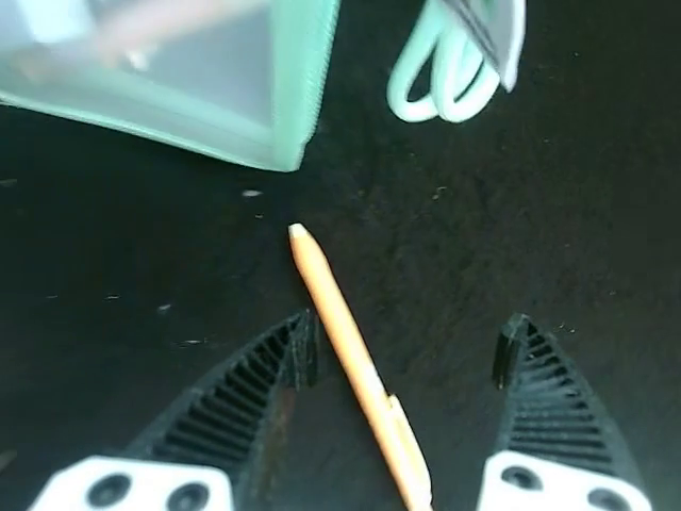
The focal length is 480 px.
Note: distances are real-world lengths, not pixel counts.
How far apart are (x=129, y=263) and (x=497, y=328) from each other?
182 mm

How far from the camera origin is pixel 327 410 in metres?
0.225

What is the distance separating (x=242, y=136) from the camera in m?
0.224

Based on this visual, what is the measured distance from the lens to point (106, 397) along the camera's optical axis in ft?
0.680

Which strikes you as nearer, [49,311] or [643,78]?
[49,311]

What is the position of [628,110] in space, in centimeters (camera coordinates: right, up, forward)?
(17.1, 8.1, 28.4)

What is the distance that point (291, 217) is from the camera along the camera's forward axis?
23.4 centimetres

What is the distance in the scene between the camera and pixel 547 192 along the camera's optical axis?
10.45 inches

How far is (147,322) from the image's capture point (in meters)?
0.214

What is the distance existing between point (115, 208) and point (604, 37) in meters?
0.289

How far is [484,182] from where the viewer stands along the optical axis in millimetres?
259

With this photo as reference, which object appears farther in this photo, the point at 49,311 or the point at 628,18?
the point at 628,18

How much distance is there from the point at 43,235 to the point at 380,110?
17.0 cm

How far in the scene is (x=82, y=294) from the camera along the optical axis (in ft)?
0.692

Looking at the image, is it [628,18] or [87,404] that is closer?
[87,404]

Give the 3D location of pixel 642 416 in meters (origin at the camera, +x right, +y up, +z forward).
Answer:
(0.164, -0.090, 0.259)

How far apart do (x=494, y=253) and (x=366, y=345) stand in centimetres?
8.4

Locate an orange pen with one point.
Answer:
[358,362]
